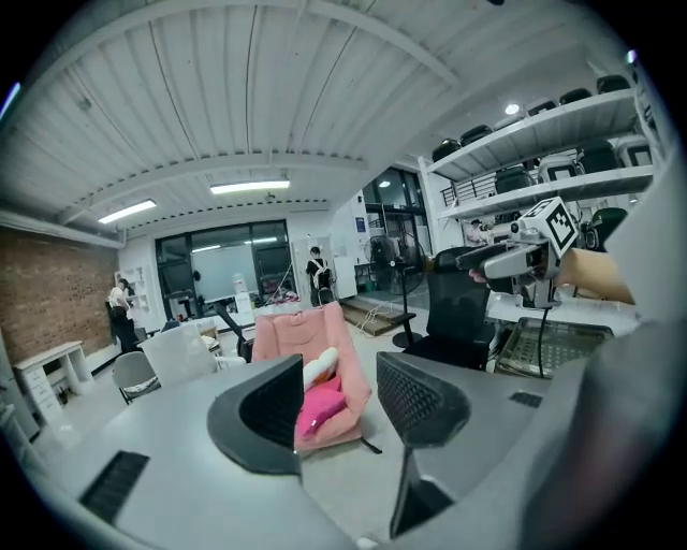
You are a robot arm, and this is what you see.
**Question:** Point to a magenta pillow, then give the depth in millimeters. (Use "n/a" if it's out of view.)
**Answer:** column 321, row 406, 612mm

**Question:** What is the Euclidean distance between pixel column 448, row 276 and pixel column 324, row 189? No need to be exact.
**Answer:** 3291mm

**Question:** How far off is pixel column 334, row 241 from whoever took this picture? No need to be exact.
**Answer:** 4293mm

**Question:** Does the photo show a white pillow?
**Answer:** yes

